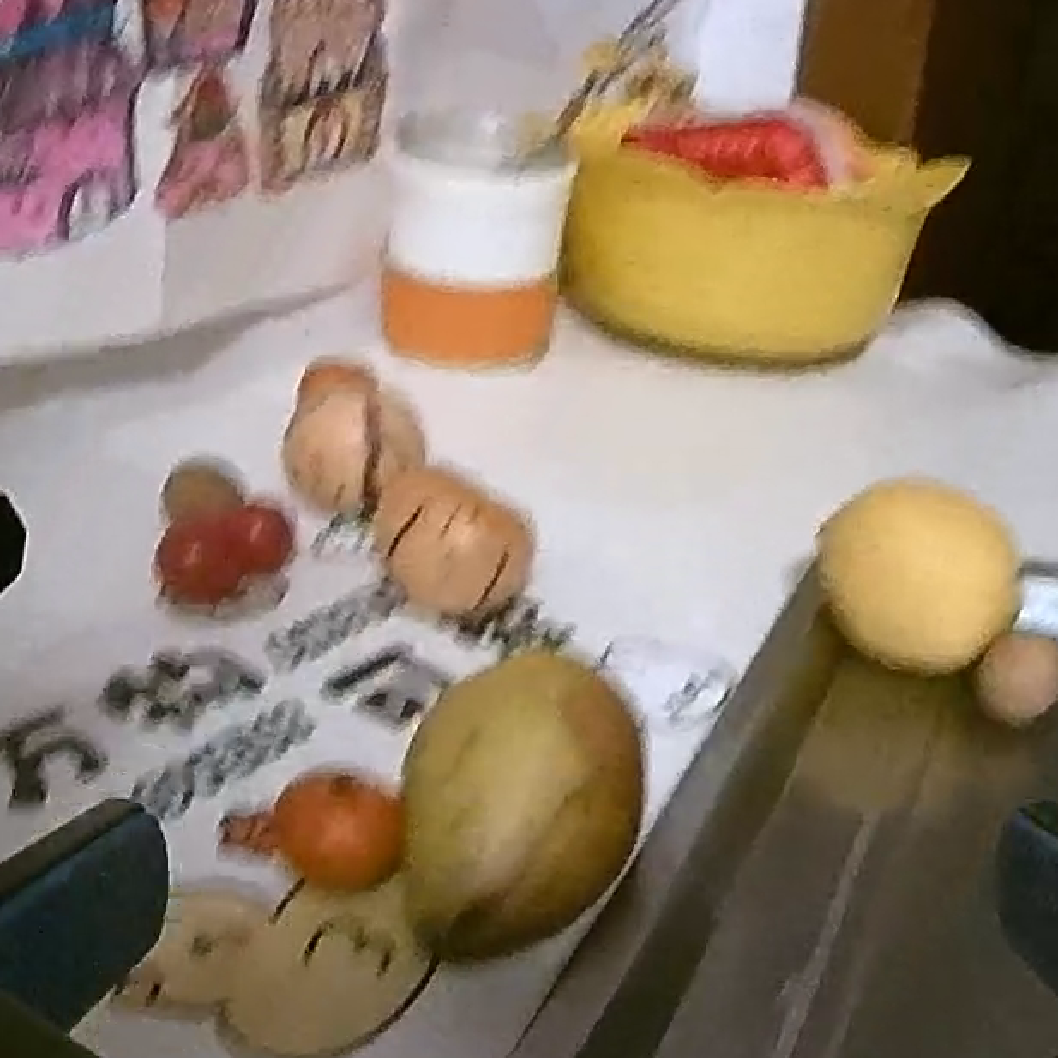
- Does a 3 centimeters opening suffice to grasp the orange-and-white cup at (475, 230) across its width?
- No
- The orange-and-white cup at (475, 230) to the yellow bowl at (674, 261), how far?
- ~9.4 centimeters
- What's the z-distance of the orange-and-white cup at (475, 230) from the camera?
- ~53.9 centimeters
